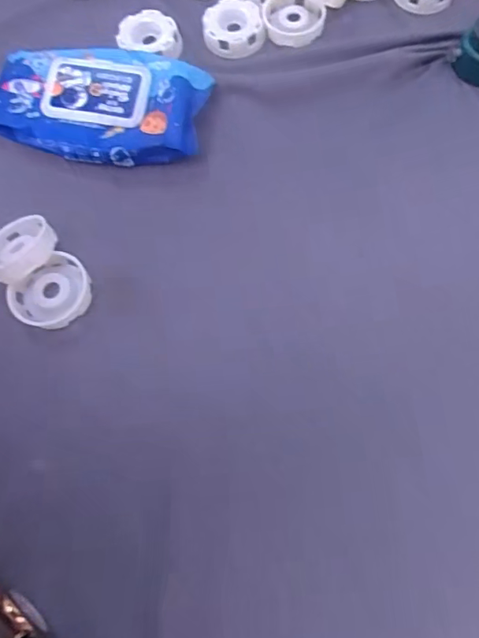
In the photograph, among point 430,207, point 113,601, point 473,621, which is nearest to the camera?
point 473,621

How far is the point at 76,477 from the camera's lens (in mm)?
410

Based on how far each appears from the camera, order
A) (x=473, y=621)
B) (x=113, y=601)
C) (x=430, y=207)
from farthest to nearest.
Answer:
(x=430, y=207) > (x=113, y=601) > (x=473, y=621)

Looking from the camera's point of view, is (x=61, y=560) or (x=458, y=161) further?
(x=458, y=161)

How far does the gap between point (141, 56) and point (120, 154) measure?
0.336 ft

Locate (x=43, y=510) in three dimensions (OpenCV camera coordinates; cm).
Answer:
(-14.3, 14.0, 40.3)

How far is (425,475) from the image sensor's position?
0.380 metres

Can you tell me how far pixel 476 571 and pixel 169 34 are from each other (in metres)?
0.545

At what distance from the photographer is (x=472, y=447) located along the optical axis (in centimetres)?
37.3

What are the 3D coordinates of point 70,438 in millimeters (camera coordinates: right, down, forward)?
(-130, 91, 418)

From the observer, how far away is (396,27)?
474 mm

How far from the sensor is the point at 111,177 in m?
0.475

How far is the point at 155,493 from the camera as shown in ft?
1.347

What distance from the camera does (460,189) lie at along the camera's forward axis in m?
0.429

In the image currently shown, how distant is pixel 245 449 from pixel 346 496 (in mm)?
88

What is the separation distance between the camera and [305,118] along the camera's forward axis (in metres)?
0.456

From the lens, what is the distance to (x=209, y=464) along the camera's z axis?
41.4 centimetres

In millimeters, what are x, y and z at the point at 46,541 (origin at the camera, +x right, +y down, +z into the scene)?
(-138, 161, 398)

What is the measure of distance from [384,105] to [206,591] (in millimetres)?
441

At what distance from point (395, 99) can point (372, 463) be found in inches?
13.26

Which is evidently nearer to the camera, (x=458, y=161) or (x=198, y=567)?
(x=198, y=567)

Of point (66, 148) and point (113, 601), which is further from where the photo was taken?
point (66, 148)

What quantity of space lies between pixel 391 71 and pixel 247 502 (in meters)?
0.416
